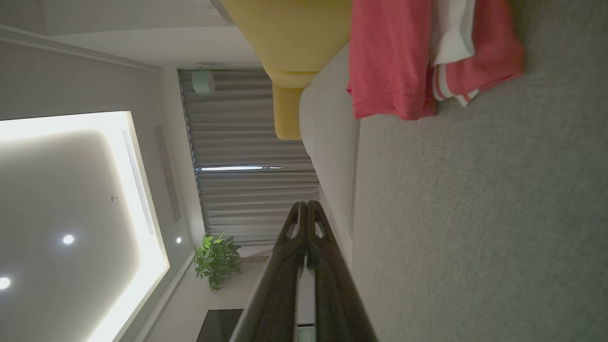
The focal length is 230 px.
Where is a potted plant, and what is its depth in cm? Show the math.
Location: (216, 254)
Edge pixels: (216, 238), (218, 289)
Apparent size = sqrt((218 - 216)^2 + (289 - 238)^2) = 51 px
True size ≈ 72.7 cm
Distance from the camera = focal length * true size / apparent size = 230 * 72.7 / 51 = 327.9 cm
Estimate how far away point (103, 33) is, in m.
1.553
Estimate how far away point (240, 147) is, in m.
3.734
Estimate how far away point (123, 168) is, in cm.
255.4
